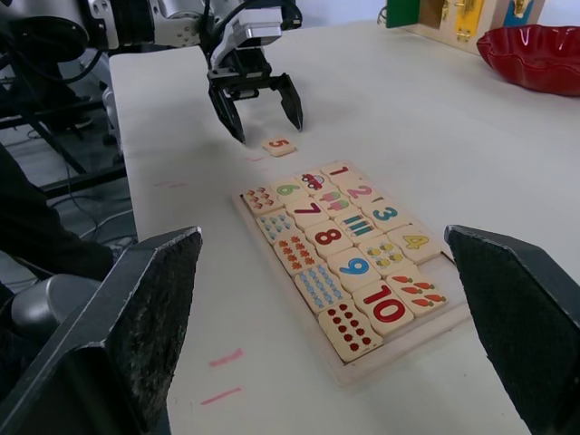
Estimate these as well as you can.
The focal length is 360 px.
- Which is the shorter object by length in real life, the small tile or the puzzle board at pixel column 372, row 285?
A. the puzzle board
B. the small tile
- B. the small tile
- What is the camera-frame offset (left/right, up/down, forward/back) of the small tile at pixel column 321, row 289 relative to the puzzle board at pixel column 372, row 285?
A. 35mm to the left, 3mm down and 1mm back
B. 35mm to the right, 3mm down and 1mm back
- A. 35mm to the left, 3mm down and 1mm back
